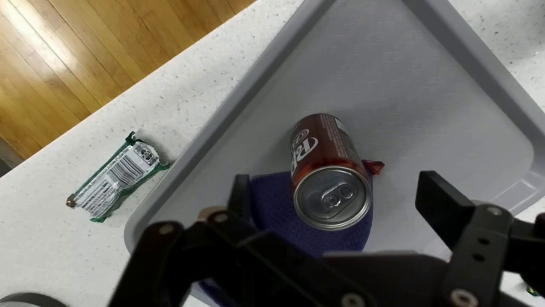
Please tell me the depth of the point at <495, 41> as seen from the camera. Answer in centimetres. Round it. The depth is 27 centimetres.
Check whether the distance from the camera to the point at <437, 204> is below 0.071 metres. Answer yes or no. no
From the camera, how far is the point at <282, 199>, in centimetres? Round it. About 32 centimetres from the camera.
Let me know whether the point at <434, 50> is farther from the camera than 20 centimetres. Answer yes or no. yes
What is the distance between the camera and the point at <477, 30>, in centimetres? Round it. Estimated at 26 centimetres.
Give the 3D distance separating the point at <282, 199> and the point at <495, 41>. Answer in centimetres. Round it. ~24 centimetres
